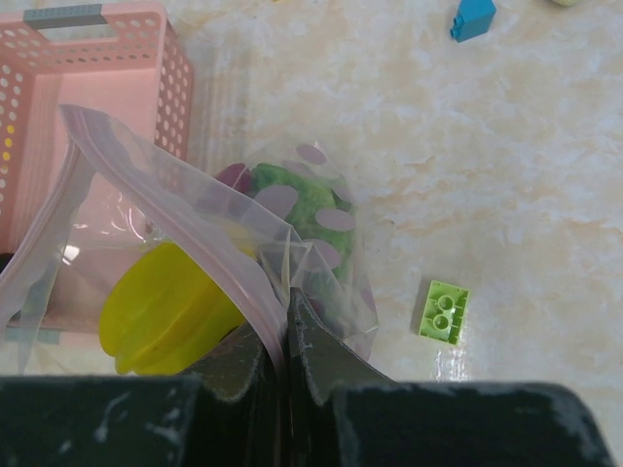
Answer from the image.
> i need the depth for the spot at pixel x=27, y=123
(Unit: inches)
About 17.8in
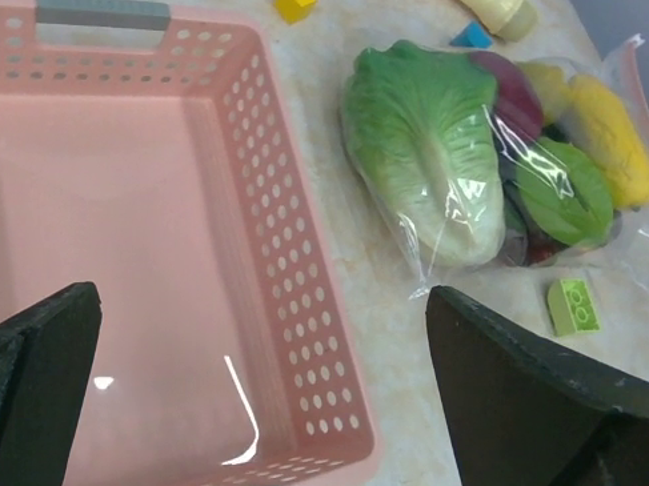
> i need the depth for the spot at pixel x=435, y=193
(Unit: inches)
About 16.5in
